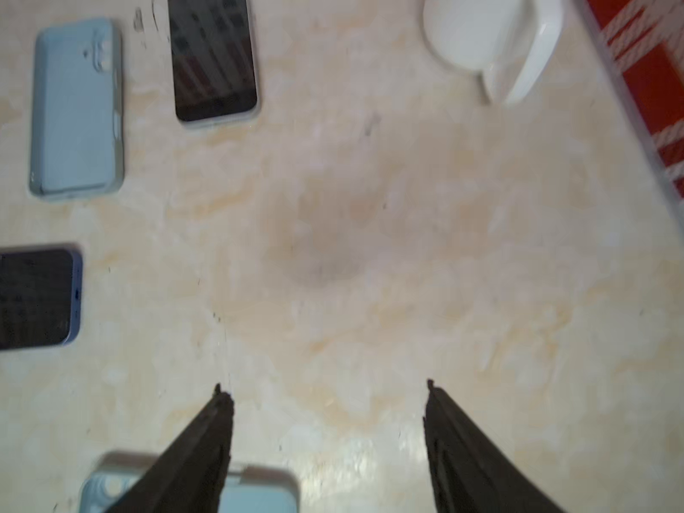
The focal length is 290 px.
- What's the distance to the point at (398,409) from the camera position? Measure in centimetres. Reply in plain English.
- Measured from the camera, the point at (398,409) is 21.1 centimetres away.
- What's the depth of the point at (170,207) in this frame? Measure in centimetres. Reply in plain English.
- In camera coordinates, the point at (170,207) has a depth of 22.7 centimetres.
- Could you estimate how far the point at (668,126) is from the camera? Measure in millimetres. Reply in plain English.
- Along the camera's viewing axis, the point at (668,126) is 241 millimetres out.
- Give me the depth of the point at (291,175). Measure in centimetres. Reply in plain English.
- In this image, the depth of the point at (291,175) is roughly 23.3 centimetres.
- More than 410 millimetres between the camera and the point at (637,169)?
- No.
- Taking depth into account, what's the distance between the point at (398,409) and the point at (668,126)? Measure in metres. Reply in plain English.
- The distance separating the point at (398,409) and the point at (668,126) is roughly 0.300 metres.
